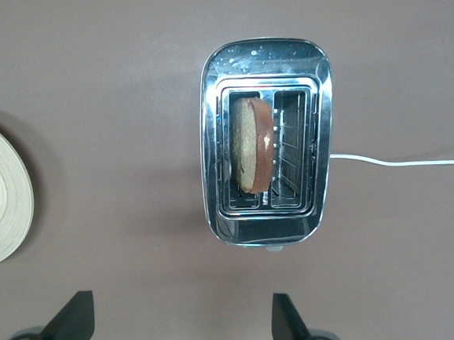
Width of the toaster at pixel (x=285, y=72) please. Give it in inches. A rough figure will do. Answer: roughly 6 inches
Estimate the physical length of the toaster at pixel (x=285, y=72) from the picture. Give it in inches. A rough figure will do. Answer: About 10 inches, I think.
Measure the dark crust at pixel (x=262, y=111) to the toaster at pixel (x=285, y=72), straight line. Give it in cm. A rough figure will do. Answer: Roughly 7 centimetres in a straight line.
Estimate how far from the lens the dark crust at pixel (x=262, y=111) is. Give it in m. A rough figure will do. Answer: It's about 0.31 metres away.
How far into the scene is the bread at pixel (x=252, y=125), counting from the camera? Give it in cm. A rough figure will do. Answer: It's roughly 32 centimetres from the lens.
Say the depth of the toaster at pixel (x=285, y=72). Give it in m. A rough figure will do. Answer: The depth is 0.34 metres.
